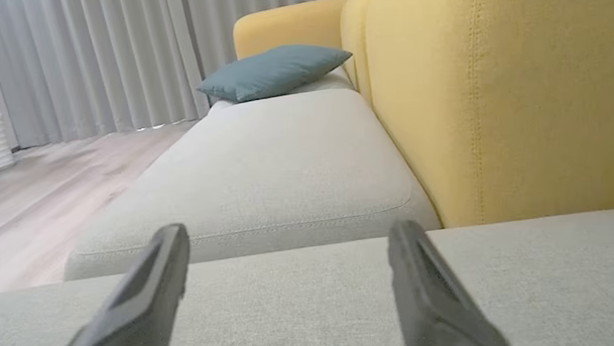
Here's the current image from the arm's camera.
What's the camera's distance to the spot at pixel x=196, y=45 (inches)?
148 in

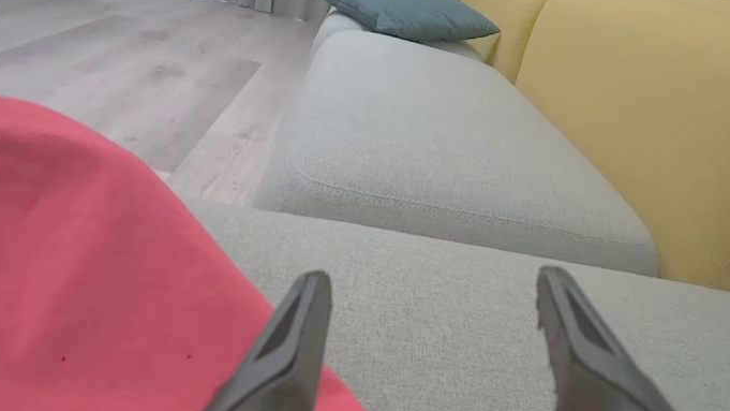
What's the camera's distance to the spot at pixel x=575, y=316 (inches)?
3 in

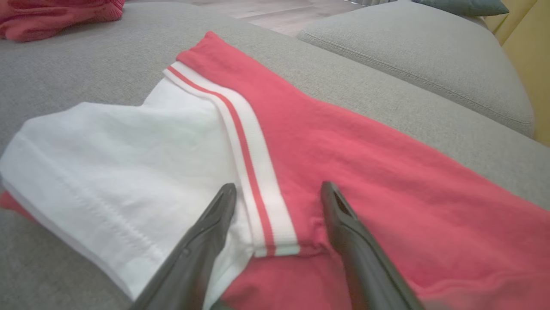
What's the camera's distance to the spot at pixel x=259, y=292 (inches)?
3 in

